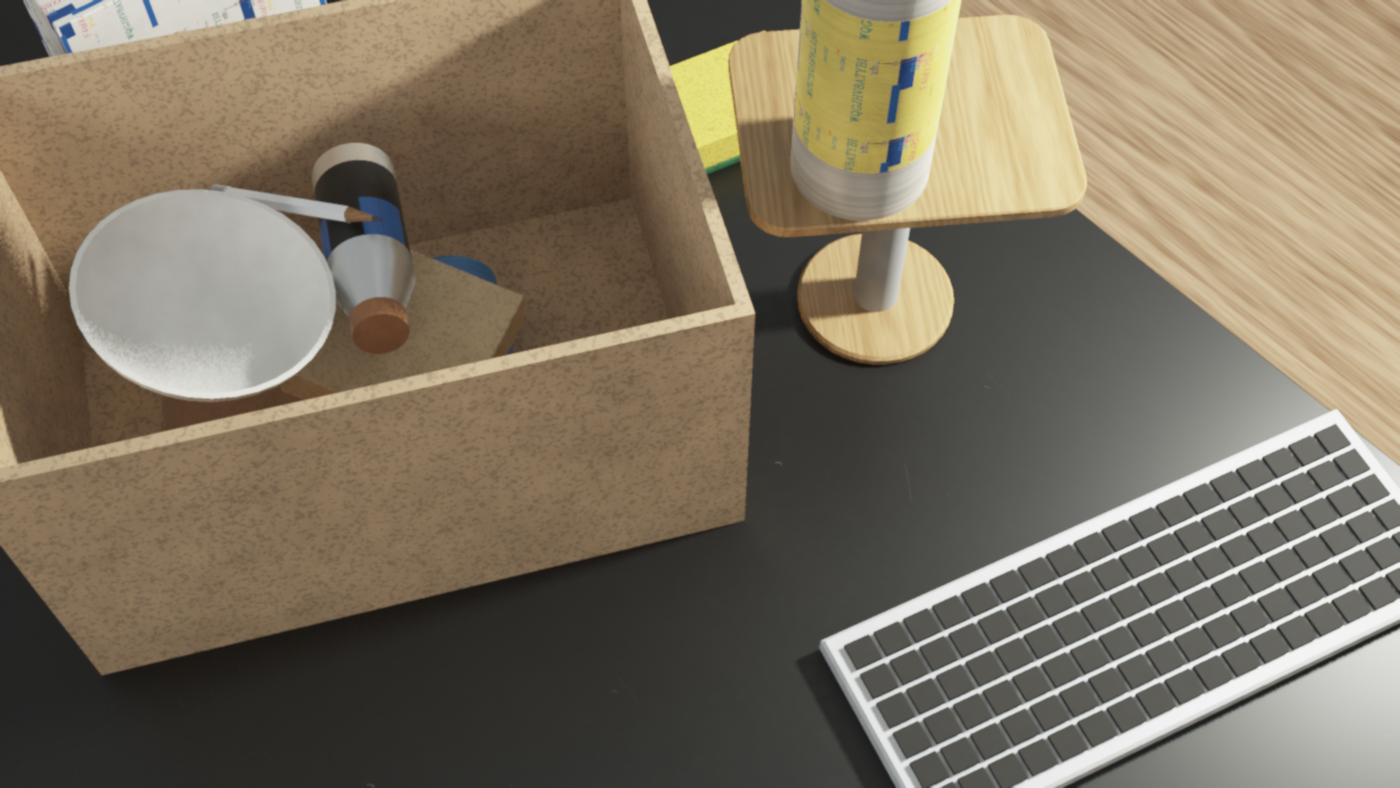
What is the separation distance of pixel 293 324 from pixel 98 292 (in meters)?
0.100

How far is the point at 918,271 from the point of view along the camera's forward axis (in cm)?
110.7

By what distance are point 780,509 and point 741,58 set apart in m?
0.267

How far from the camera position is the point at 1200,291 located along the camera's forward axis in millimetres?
1895

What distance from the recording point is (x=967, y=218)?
3.009 ft

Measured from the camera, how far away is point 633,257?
1119mm

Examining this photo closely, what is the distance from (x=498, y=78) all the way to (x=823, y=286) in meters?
0.248

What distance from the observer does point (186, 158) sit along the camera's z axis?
1002 millimetres

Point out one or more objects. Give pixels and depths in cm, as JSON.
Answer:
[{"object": "keyboard", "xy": [1132, 619], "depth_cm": 97.2}, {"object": "bowl", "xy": [202, 295], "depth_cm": 91.9}]

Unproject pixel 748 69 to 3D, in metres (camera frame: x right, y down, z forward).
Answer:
(0.028, -0.185, 0.970)

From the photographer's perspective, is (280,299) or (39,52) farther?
(39,52)

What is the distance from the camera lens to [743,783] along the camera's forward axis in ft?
3.071

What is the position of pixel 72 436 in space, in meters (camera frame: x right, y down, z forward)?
(-0.367, 0.025, 0.997)

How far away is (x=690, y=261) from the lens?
0.949m

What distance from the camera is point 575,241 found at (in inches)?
44.33

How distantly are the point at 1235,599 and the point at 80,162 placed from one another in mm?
710

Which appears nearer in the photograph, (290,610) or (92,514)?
(92,514)
